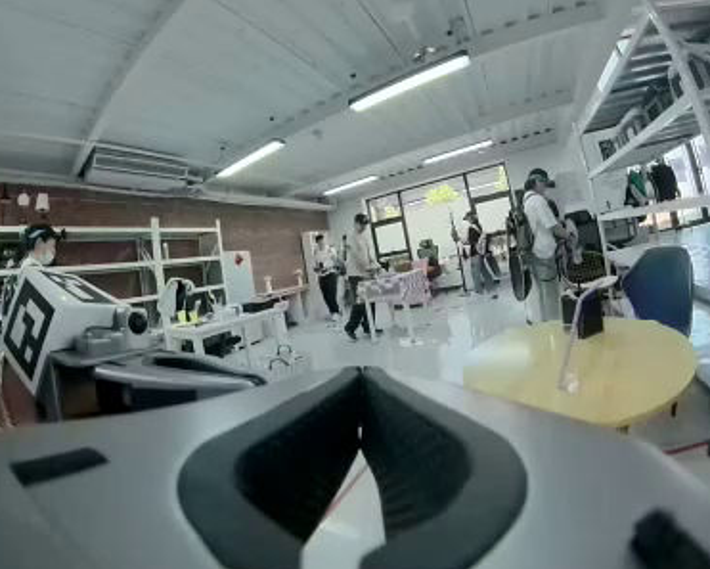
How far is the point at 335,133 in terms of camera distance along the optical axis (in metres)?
3.67

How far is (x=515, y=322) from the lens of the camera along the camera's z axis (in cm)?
339.0

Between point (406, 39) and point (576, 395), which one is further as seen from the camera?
point (406, 39)

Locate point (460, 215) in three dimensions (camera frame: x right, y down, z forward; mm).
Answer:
(1844, -1161, 4747)

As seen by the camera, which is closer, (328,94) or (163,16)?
(163,16)

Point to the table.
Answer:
(634, 380)

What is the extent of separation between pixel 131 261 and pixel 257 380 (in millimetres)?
4605

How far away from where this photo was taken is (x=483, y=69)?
2517 millimetres

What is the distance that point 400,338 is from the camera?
377.4cm

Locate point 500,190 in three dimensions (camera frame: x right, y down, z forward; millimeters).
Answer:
(2538, -1555, 4485)

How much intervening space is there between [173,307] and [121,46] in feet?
7.86

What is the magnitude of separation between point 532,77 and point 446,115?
1317mm

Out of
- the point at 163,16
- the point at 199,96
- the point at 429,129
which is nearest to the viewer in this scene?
the point at 163,16

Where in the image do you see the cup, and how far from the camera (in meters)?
[571, 357], 0.528 meters

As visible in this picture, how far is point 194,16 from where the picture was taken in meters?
1.31

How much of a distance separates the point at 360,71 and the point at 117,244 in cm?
390.9

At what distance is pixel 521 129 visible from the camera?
13.498 feet

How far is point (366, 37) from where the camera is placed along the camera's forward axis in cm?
189.6

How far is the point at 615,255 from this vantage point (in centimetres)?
214.2
